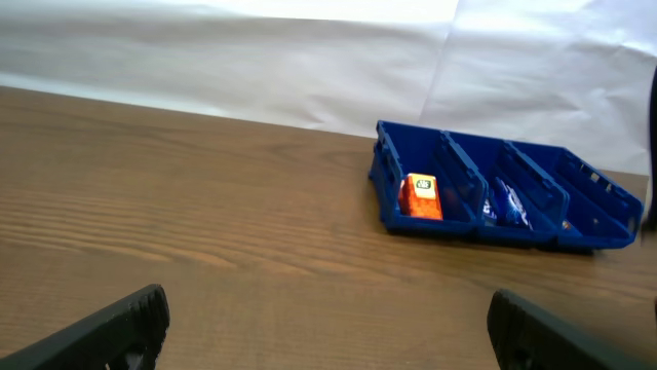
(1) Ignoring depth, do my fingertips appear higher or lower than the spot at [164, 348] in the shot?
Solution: Higher.
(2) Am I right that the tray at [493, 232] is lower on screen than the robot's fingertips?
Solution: No.
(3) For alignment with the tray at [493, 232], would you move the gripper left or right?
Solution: Right.
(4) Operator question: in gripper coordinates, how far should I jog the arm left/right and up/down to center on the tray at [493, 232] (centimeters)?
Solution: 18.1 cm to the right, 14.4 cm down.
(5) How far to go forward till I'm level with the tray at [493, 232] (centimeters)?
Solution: Approximately 25.8 cm.
